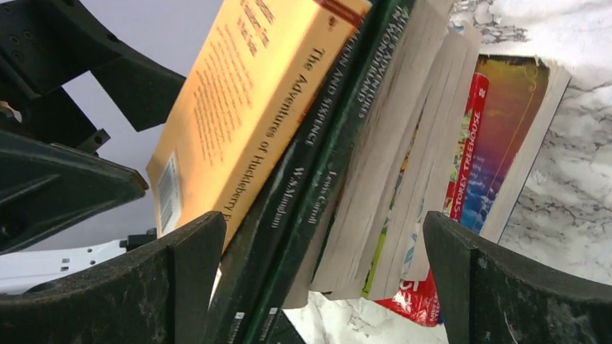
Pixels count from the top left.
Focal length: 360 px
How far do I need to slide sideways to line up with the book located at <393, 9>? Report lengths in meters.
right by 0.032
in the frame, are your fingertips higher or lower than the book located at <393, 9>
lower
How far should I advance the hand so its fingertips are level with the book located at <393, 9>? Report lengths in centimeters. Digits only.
7.5
